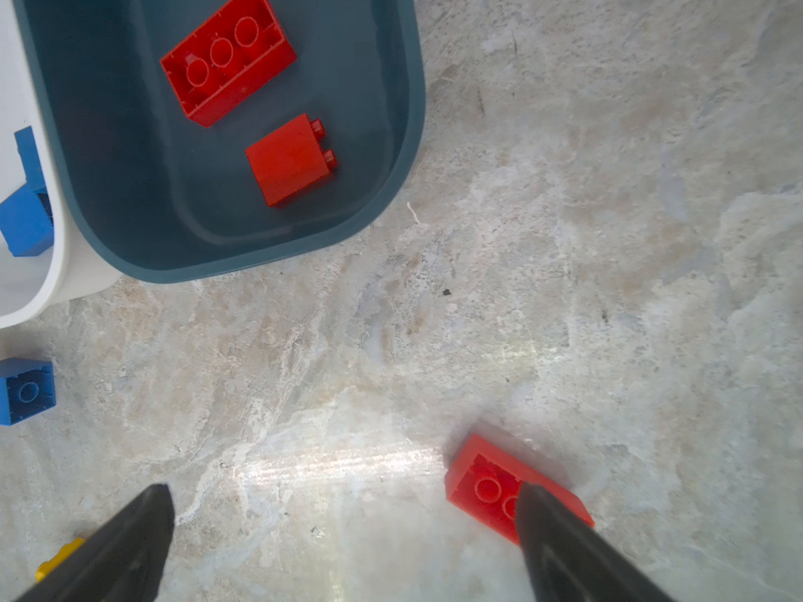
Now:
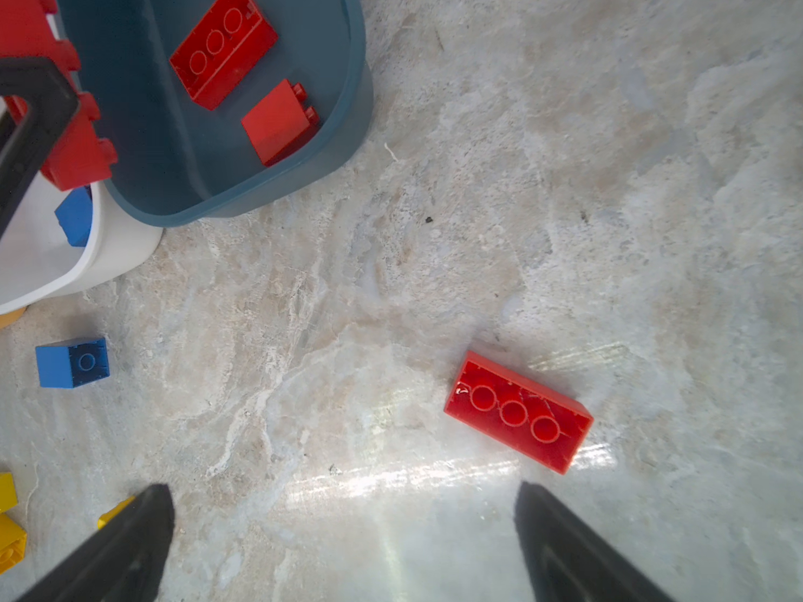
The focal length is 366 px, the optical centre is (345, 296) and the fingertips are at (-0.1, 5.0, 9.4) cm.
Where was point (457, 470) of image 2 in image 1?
[446, 544]
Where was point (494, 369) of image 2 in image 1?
[501, 461]
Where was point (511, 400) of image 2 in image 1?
[514, 495]
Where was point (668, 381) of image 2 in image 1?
[659, 483]
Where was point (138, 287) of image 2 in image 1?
[98, 311]
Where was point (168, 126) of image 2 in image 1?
[150, 135]
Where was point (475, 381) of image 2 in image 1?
[482, 472]
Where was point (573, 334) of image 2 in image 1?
[577, 428]
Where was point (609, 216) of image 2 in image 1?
[629, 320]
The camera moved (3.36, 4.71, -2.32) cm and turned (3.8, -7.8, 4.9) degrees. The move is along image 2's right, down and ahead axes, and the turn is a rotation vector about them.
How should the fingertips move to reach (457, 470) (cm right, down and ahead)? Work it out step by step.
Match in image 1: (446, 544)
Lens distortion: small
With the camera's turn undone = (446, 544) rotated by (-3.8, 7.8, -4.9) degrees = (534, 583)
Shift in y = 583 - 470 = 113 px
Pixels from centre = 583 - 296 = 287 px
Depth = (focal length * move down - pixels from centre * move ahead) / shift = (366 * 4.71 - 287 * (-2.32)) / 113 = (1723.86 - (-665.84)) / 113 = 2389.7 / 113 = 21.1 cm
Right of the camera ≈ 6.6 cm
Down from the camera ≈ 9.5 cm
From the fingertips = (right, down, depth) - fingertips = (6.6, 9.5, 21.1) - (-0.1, 5.0, 9.4) = (6.7, 4.5, 11.7) cm
Between the fingers? no
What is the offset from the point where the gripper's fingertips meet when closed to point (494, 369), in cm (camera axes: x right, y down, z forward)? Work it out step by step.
Match in image 1: (501, 461)
Lens distortion: small
With the camera's turn undone = (501, 461) rotated by (-3.8, 7.8, -4.9) degrees = (587, 487)
Shift in y = 487 - 369 = 118 px
Pixels from centre = 487 - 296 = 191 px
Depth = (focal length * move down - pixels from centre * move ahead) / shift = (366 * 4.71 - 191 * (-2.32)) / 118 = (1723.86 - (-443.12)) / 118 = 2166.98 / 118 = 18.4 cm
Right of the camera ≈ 7.5 cm
Down from the camera ≈ 3.4 cm
From the fingertips = (right, down, depth) - fingertips = (7.5, 3.4, 18.4) - (-0.1, 5.0, 9.4) = (7.6, -1.6, 9.0) cm
Between the fingers? no
